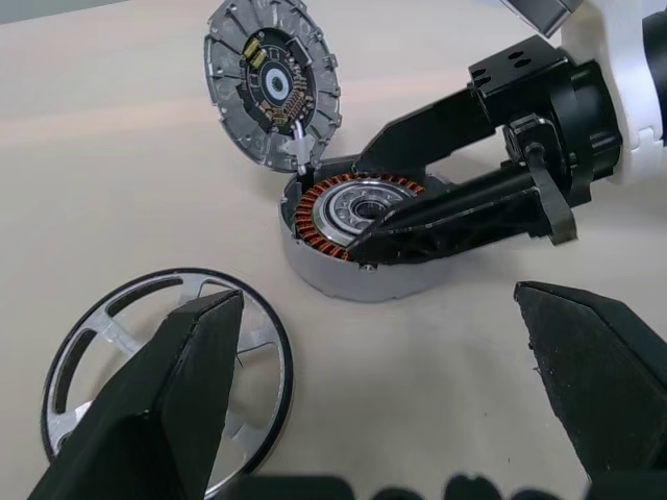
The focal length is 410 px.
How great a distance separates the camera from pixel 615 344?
6.8cm

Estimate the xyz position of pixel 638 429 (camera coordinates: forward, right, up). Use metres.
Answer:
(0.063, 0.047, -0.027)

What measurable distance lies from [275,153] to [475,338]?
129 millimetres

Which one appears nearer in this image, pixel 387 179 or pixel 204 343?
pixel 204 343

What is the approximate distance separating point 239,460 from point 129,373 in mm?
90

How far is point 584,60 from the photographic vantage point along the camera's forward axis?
0.452 feet

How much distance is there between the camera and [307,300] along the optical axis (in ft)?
0.631

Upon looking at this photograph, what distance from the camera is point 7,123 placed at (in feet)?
0.985

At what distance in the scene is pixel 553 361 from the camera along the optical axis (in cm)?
8.7

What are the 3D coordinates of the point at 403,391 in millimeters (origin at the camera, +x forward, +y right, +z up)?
(162, 27, -54)

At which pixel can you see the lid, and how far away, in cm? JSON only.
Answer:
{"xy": [273, 82], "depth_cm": 20.6}

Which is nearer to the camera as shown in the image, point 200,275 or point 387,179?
point 200,275

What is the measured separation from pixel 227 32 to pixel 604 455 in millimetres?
197

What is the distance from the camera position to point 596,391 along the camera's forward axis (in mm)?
73

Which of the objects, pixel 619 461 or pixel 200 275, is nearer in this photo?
pixel 619 461

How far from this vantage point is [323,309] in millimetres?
189

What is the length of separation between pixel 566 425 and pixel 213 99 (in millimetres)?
173

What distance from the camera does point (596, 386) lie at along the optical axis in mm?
73
